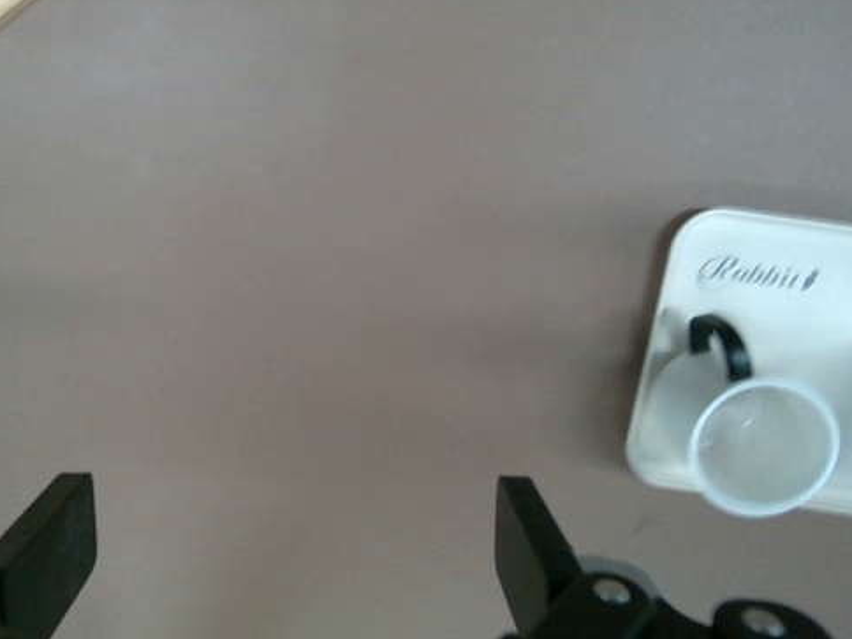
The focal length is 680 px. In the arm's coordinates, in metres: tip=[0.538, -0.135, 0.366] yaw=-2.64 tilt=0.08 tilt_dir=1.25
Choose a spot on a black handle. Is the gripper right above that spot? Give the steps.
Black handle: pixel (703, 326)
Spot straight below the gripper: (352, 266)
Offset right in the image ≈ 0.254 m
Offset up in the image ≈ -0.041 m
Image right, in the arm's axes = (cos(yaw), sin(yaw)) = (cos(-2.64), sin(-2.64)) = (-0.877, -0.481)
Image up, in the arm's axes = (-sin(yaw), cos(yaw)) = (0.481, -0.877)
Move = offset right × image right + offset up × image up = 0.254 × (-0.877, -0.481) + (-0.041) × (0.481, -0.877) = (-0.242, -0.086) m
New position = tip + move = (0.538, -0.135) + (-0.242, -0.086) = (0.296, -0.221) m
Length of the move = √((-0.242)² + (-0.086)²) = 0.257 m
Lined up (within 0.02 m)? 0.257 ≥ 0.02, so no
